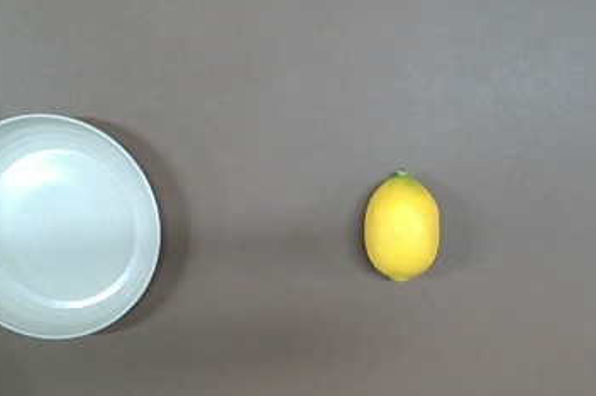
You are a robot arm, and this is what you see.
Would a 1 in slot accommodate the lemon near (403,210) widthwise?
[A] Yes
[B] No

[B]

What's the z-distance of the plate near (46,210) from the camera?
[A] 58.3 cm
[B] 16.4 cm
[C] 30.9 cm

[A]

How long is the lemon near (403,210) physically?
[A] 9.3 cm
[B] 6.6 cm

[A]

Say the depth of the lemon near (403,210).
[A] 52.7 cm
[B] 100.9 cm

[A]

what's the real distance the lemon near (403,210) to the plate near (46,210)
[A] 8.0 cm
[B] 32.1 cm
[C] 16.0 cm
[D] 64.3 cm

[B]

